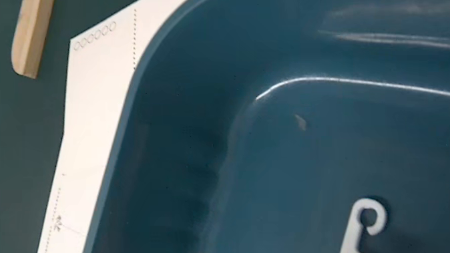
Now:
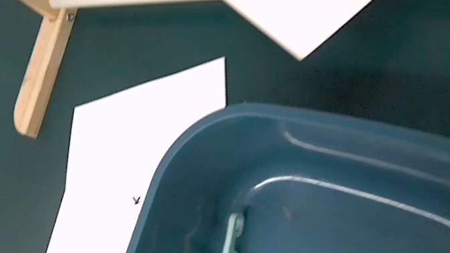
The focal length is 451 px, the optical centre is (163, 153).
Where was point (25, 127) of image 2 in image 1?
[22, 67]
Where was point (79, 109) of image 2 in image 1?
[74, 41]
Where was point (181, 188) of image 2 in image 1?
[165, 98]
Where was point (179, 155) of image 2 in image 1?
[161, 51]
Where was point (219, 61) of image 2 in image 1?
out of view
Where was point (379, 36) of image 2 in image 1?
out of view
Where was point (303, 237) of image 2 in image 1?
[319, 149]
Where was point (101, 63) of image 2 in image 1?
out of view
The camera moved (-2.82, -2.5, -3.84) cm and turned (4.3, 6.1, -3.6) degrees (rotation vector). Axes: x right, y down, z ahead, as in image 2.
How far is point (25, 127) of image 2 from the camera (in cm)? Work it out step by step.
In image 1: (22, 67)
Lens distortion: small, but non-square pixels can throw off triangulation
Estimated depth ≈ 39.3 cm
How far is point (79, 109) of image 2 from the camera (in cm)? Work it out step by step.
In image 1: (74, 41)
Lens distortion: small, but non-square pixels can throw off triangulation
Estimated depth ≈ 37.5 cm
